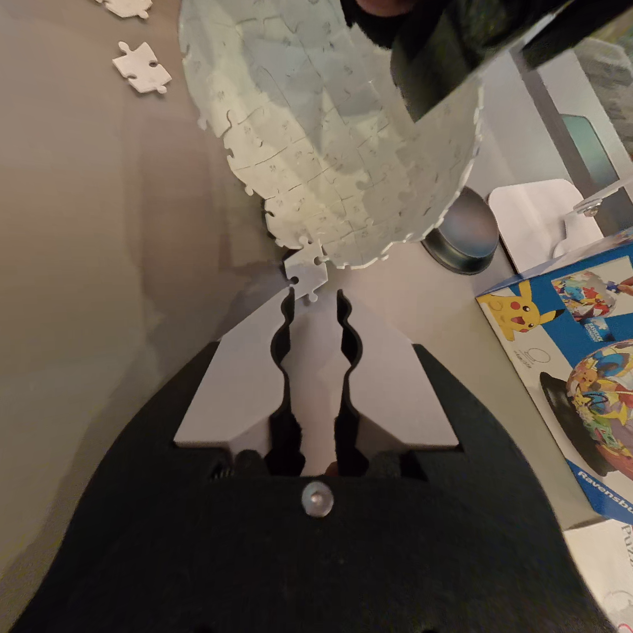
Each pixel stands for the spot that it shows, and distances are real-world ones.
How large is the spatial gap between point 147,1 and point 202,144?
0.116m

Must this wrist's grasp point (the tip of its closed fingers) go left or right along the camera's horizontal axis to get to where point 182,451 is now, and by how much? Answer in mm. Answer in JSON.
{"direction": "left", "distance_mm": 31}

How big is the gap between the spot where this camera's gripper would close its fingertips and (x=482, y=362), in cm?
15.4

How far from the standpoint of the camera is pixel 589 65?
2250 mm

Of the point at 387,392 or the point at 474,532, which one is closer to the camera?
the point at 474,532

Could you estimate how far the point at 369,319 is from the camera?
107 millimetres

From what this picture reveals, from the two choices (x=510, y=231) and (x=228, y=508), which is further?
(x=510, y=231)

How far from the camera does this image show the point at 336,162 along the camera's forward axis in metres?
0.175

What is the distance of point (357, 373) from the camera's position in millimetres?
82

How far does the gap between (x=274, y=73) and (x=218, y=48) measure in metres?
0.027

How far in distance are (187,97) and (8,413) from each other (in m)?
0.211

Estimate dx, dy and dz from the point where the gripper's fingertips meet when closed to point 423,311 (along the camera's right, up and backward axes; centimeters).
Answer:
(8.2, -1.1, -5.3)

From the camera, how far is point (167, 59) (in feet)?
0.609

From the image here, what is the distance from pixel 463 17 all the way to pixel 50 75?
0.777 feet

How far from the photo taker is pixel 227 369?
3.27 inches

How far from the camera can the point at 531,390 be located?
21.4 centimetres

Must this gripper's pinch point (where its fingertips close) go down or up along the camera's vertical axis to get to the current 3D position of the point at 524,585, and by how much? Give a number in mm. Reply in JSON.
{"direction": "down", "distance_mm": 56}

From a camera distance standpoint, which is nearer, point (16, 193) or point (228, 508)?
point (228, 508)

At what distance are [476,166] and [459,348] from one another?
0.196m

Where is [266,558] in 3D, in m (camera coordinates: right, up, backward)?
(-0.008, -0.039, -0.042)

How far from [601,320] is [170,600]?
0.232 m

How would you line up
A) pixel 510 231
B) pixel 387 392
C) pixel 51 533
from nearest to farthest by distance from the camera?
pixel 387 392 → pixel 51 533 → pixel 510 231

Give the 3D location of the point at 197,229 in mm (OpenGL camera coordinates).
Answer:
(-74, 54, -164)

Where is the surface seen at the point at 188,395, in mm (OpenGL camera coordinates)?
(-36, -22, -74)

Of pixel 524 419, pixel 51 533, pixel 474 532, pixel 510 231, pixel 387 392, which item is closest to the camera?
pixel 474 532

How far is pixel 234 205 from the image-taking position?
17.6 cm

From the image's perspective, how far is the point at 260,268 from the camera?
17.1cm
